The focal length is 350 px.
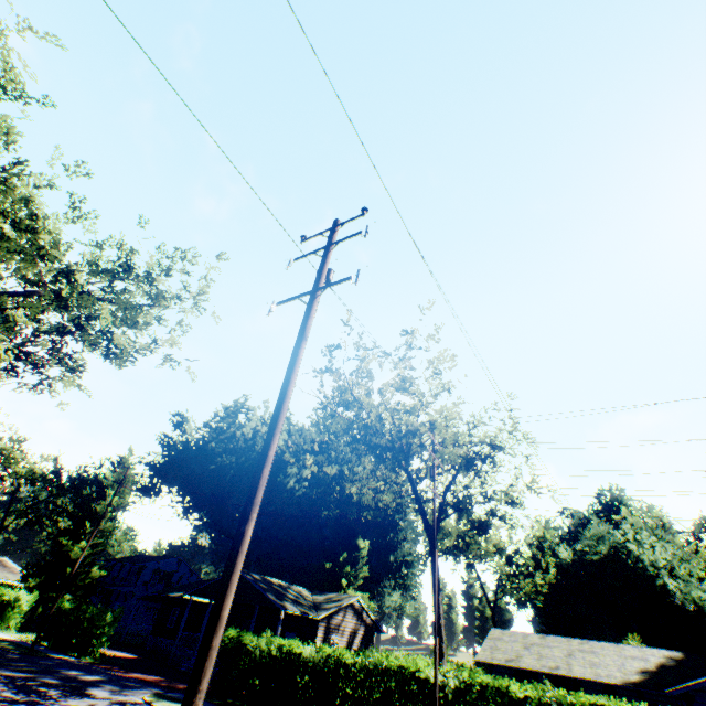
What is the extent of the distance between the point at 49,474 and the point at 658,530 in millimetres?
92832

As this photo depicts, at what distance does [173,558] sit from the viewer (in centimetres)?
5653

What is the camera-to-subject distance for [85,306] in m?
16.1

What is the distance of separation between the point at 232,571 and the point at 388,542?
63.7 m

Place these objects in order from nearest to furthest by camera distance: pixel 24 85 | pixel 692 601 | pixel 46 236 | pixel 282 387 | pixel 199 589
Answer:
1. pixel 282 387
2. pixel 24 85
3. pixel 46 236
4. pixel 199 589
5. pixel 692 601

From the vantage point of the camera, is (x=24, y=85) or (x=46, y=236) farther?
(x=46, y=236)

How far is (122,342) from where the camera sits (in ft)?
51.6

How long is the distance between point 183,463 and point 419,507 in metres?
47.9

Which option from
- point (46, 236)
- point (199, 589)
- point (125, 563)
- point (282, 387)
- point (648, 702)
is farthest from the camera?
point (125, 563)

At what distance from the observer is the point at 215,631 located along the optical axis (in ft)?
13.4

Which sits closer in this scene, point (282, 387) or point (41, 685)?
point (282, 387)

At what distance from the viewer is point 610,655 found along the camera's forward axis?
23.8m

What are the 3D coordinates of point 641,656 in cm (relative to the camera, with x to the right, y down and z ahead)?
(1915, 2018, 2344)

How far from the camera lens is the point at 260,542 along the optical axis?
55.2 m

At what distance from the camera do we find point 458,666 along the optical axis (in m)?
35.3

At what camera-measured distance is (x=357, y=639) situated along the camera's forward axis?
3275 cm

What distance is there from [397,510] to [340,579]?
14.9 metres

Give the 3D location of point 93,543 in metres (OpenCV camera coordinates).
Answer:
(-29.09, 21.31, 39.53)

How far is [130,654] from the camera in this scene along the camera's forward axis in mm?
29422

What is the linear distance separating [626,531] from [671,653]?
2579cm

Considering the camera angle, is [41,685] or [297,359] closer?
[297,359]

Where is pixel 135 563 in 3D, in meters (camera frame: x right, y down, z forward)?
(-32.44, 31.29, 52.56)

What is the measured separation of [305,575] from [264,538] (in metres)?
8.33
